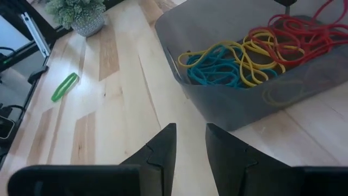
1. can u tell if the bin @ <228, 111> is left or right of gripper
Right
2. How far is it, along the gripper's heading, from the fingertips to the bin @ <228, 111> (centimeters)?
3.8 cm
